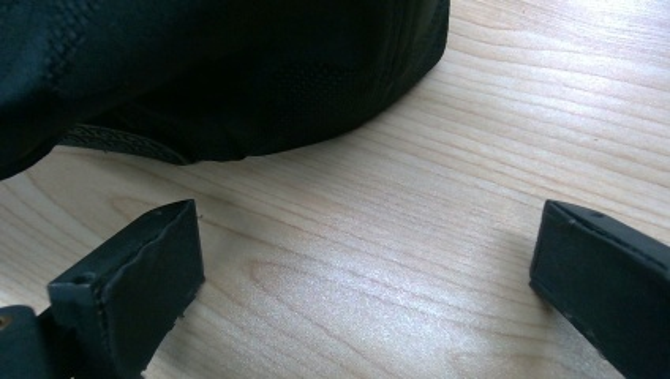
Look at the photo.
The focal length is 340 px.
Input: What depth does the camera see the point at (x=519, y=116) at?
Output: The point at (x=519, y=116) sits about 13.3 centimeters away.
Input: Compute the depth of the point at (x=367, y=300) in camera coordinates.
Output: 10.2 centimeters.
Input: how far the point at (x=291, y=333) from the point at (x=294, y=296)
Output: About 1.1 centimeters, straight-line.
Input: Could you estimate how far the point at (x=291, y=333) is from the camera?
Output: That's 9.9 centimeters.
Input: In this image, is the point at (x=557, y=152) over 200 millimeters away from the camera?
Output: No
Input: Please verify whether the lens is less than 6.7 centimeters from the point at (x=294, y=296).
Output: No
